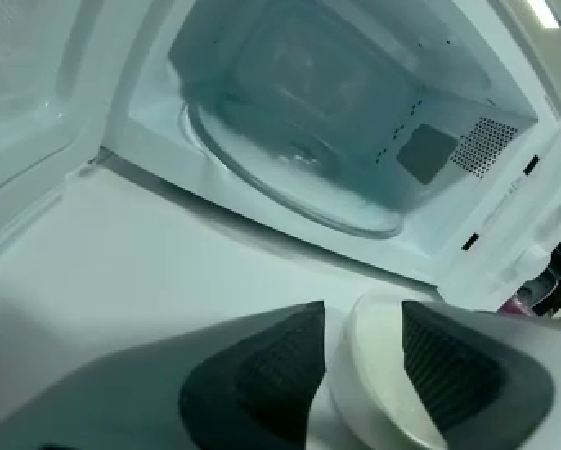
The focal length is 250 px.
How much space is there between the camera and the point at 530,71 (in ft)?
0.330

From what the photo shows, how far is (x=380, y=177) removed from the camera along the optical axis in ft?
1.166

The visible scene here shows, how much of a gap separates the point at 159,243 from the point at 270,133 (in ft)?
0.564

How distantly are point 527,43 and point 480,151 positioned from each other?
119mm

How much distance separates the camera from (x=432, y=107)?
284 mm

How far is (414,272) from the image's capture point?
22.3 cm

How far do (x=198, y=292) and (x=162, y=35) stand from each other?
150mm

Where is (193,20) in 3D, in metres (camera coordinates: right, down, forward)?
(-0.088, -0.167, 0.175)

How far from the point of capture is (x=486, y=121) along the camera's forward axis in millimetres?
183

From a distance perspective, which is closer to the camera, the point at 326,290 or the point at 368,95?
the point at 326,290

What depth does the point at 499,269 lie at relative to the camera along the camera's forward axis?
18.3 cm

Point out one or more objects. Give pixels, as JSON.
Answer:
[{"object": "white bowl", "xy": [376, 401]}, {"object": "glass turntable", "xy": [273, 175]}]

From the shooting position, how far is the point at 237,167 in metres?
0.155

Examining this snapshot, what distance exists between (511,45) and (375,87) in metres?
0.265

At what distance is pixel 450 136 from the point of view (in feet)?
0.765

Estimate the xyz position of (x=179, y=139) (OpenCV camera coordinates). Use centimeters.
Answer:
(-6.7, -5.2, 15.8)

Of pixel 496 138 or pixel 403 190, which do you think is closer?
pixel 496 138
